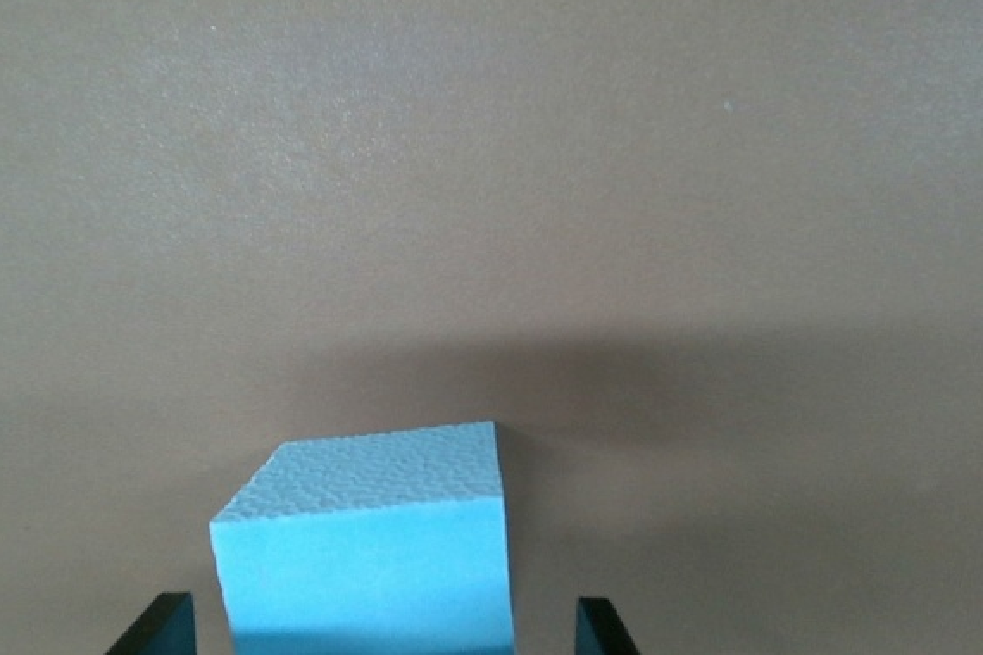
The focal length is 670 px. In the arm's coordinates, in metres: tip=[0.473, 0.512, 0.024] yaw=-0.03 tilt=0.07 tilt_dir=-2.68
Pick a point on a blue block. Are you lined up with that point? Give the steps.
Blue block: at (371, 645)
Spot straight below the gripper: (391, 612)
Gap right in the image ~ 0.001 m
Gap up in the image ~ 0.012 m, ignoring height (the point only appears below the landing spot because of the viewpoint)
Image right, in the arm's axes = (cos(yaw), sin(yaw)) = (cos(-0.03), sin(-0.03)) = (1.000, -0.030)
Image up, in the arm's axes = (-sin(yaw), cos(yaw)) = (0.030, 1.000)
Move = gap right * image right + gap up * image up = 0.001 * (1.000, -0.030) + 0.012 * (0.030, 1.000) = (0.001, 0.012) m
Goal = tip + move = (0.473, 0.512) + (0.001, 0.012) = (0.474, 0.524) m
Distance to move = sqrt(0.001**2 + 0.012**2) = 0.012 m
Lined up (within 0.02 m)? 0.012 < 0.02, so yes
